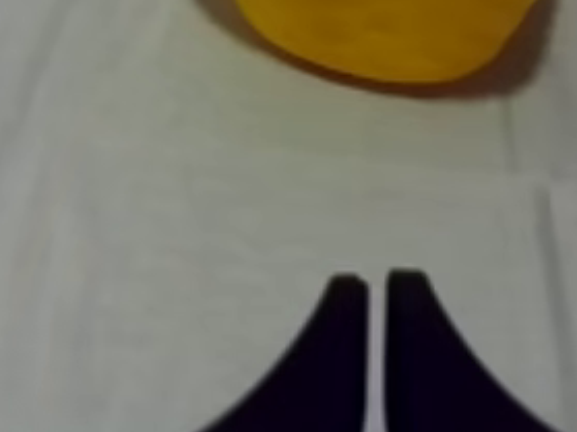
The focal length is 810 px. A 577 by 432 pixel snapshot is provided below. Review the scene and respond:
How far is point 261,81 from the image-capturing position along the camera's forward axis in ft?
1.201

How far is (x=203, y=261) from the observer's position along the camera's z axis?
1.006 feet

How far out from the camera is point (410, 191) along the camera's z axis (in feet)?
1.100

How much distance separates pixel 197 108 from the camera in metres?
0.353

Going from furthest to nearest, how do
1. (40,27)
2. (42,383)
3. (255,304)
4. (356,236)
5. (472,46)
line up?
1. (40,27)
2. (472,46)
3. (356,236)
4. (255,304)
5. (42,383)

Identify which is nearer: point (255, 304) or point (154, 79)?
point (255, 304)

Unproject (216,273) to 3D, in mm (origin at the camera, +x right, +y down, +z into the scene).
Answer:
(-27, 22, 304)

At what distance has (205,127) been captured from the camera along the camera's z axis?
1.140ft

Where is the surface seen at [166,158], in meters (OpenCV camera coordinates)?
(-0.051, -0.024, 0.335)

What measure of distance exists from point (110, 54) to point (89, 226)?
0.321ft

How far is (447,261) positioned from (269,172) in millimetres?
82

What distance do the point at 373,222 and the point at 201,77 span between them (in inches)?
4.23

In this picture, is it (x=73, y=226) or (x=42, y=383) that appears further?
(x=73, y=226)

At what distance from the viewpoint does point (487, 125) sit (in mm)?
361

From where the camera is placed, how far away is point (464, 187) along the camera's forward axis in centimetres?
33.9

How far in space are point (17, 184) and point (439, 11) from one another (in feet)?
0.618

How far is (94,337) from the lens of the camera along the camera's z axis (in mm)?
284

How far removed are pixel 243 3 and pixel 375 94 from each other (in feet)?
0.246

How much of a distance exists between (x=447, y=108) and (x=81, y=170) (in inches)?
6.59

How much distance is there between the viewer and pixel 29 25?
0.378m

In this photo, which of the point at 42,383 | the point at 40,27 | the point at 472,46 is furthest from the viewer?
the point at 40,27

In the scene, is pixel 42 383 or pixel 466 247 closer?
pixel 42 383

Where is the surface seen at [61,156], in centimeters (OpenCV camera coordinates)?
(-9.7, -2.4, 33.2)
